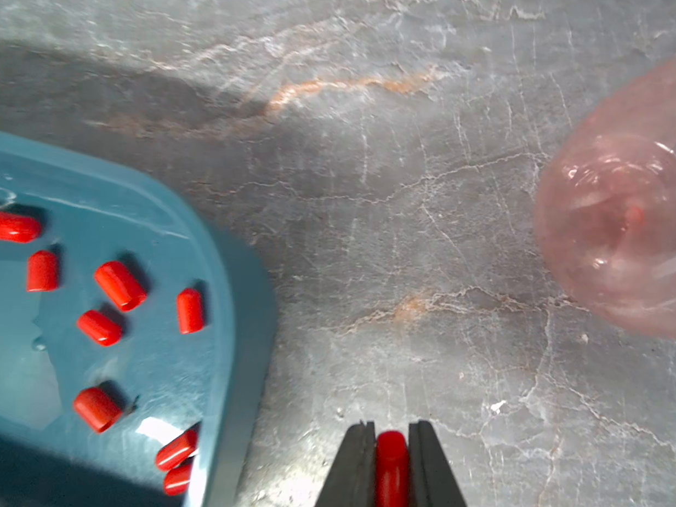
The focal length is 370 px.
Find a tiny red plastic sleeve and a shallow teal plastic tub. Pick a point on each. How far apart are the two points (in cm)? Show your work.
Tiny red plastic sleeve: at (115, 278), depth: about 16.6 cm
Shallow teal plastic tub: at (9, 495), depth: about 16.9 cm
Offset across the image: about 10.6 cm
Depth offset = 16.9 - 16.6 = 0.3 cm
Distance = sqrt(offset across the image^2 + depth offset^2) = sqrt(10.6^2 + 0.3^2) = 10.6 cm
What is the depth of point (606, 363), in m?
0.162
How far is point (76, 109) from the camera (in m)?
0.186
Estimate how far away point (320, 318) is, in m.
0.170
